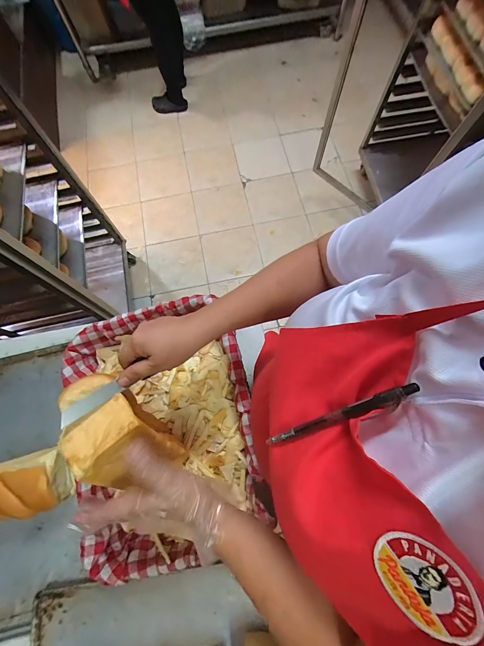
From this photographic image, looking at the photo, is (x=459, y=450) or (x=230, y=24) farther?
(x=230, y=24)

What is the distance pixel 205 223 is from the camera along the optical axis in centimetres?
170.4

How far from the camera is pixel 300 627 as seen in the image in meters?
0.253

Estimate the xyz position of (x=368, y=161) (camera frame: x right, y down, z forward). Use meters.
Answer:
(0.640, -0.815, 1.396)

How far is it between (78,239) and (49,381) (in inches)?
27.51

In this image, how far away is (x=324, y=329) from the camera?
0.820 ft

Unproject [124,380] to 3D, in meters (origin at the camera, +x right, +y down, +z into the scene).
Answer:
(-0.149, 0.073, 0.350)

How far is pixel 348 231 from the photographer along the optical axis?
31.9cm

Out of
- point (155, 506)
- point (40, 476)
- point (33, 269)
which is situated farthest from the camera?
point (33, 269)

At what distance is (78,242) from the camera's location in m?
1.054

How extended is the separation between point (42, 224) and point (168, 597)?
3.435ft

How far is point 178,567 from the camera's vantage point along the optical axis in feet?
1.337

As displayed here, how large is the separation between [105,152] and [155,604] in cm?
190.1

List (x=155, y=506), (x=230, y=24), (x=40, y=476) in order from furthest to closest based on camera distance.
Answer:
1. (x=230, y=24)
2. (x=40, y=476)
3. (x=155, y=506)

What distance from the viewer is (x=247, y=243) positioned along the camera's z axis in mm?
1479

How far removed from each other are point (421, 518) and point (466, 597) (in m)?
0.033

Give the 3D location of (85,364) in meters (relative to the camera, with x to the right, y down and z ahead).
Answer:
(-0.296, 0.078, 0.522)

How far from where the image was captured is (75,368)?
502 mm

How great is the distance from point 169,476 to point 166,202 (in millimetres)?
1474

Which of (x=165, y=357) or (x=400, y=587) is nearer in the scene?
(x=400, y=587)

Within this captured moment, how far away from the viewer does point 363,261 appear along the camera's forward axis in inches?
11.53

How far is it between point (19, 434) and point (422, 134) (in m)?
2.031

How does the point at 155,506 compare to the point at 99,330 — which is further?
the point at 99,330
